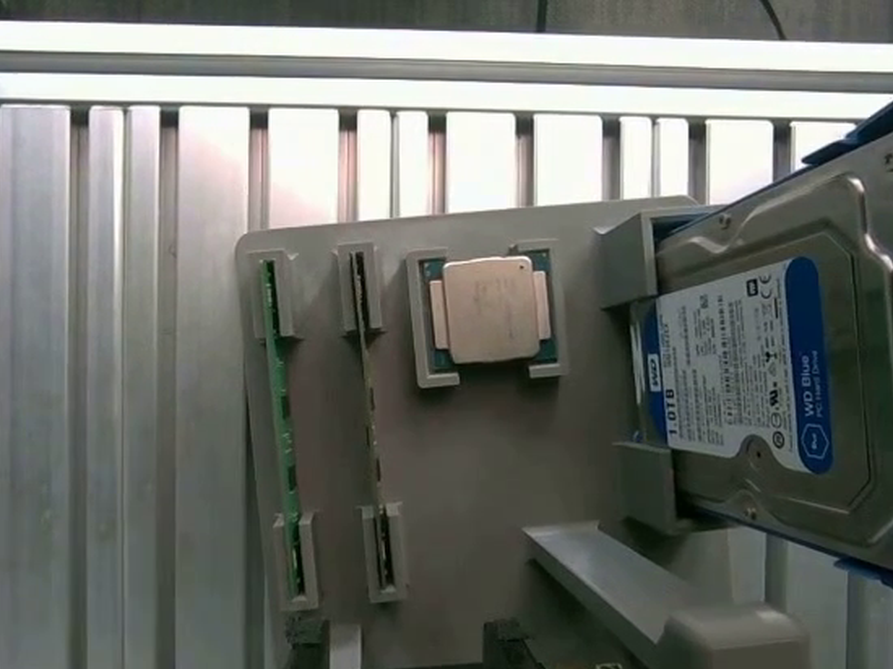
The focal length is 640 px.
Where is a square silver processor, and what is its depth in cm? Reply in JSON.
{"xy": [486, 323], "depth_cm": 26.7}
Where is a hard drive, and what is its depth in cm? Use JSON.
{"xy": [763, 341], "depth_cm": 18.9}
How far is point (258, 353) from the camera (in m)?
0.278
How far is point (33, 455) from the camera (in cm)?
27.7
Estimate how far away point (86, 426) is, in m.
0.278
